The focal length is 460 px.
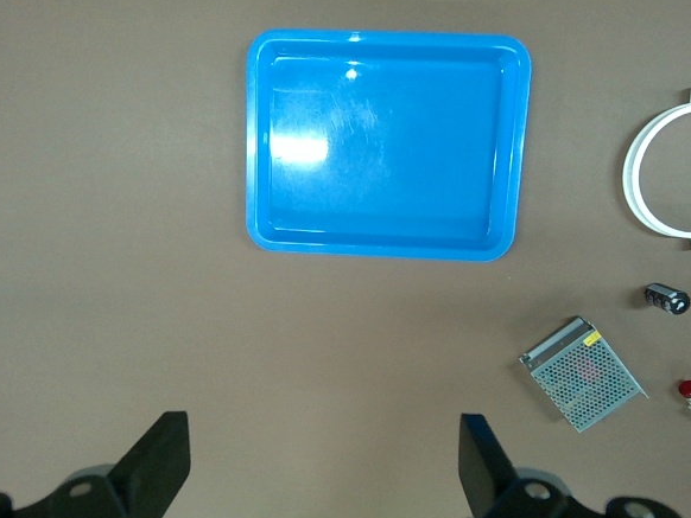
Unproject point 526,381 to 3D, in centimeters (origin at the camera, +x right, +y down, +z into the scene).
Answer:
(24.9, 16.8, 62.3)

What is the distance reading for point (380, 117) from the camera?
1.887 ft

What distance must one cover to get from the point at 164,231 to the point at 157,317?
0.395 feet

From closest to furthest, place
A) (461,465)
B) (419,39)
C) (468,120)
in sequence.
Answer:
(461,465) < (419,39) < (468,120)

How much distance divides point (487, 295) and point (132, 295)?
18.99 inches

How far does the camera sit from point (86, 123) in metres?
0.60

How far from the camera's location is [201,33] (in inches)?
22.54

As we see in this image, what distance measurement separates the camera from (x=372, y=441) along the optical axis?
2.136 ft

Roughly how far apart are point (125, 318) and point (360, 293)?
1.081 feet

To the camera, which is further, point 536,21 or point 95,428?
point 95,428

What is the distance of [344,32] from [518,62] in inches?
8.04

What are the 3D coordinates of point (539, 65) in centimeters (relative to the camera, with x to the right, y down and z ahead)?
(23.6, -23.5, 55.5)

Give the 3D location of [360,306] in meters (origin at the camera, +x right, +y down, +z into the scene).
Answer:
(0.020, 0.064, 0.619)

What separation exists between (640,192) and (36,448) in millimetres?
919

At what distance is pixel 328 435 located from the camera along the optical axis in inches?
25.73

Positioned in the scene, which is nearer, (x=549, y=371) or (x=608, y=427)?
(x=549, y=371)

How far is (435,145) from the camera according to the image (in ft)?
1.89

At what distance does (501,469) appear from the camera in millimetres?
115

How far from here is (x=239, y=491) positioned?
0.68m

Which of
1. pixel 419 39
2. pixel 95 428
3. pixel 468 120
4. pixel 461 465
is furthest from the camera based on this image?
pixel 95 428

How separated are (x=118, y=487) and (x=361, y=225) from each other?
1.650ft

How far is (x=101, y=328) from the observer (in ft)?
2.12

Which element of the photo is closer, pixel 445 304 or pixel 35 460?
pixel 445 304
